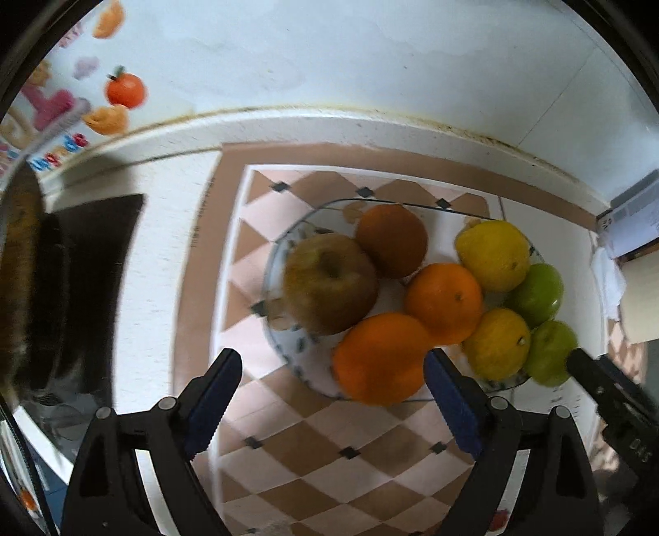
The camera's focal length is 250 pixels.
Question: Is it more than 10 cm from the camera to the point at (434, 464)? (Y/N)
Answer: Y

